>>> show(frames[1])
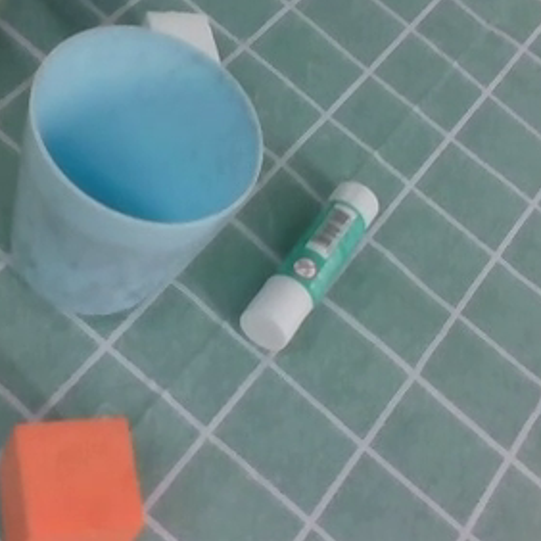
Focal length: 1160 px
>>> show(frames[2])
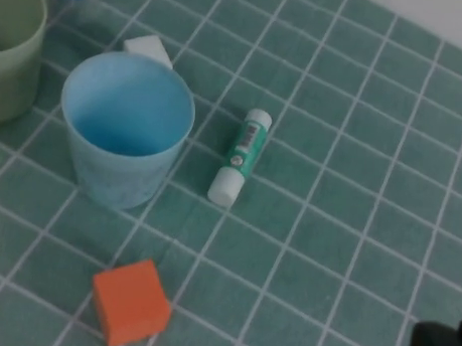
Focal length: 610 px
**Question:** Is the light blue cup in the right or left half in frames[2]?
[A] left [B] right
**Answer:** A

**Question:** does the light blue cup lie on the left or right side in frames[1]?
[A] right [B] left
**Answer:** B

